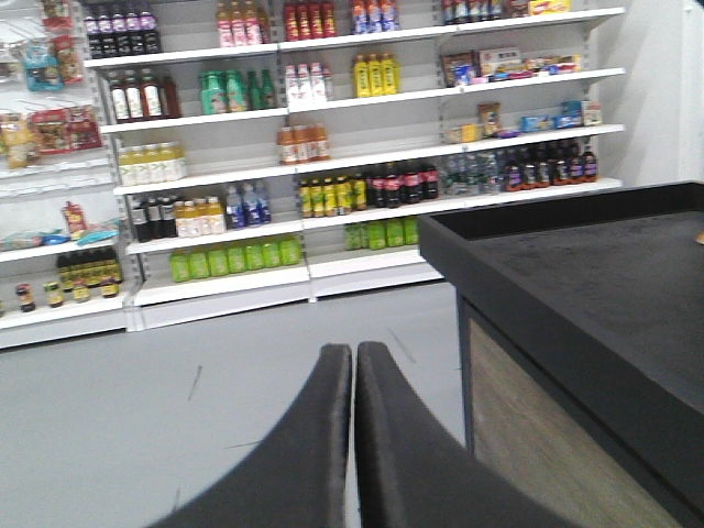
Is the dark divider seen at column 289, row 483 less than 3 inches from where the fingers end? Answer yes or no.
Yes
